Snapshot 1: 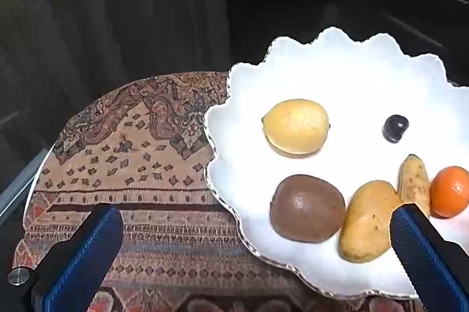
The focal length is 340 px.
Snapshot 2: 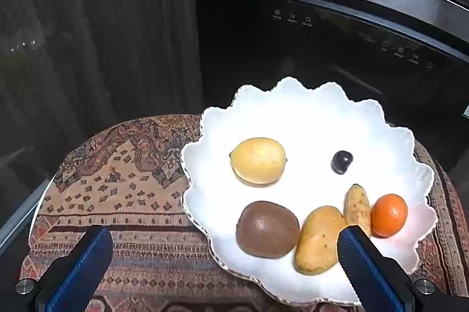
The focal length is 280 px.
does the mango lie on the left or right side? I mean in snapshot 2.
right
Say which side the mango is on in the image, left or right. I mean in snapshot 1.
right
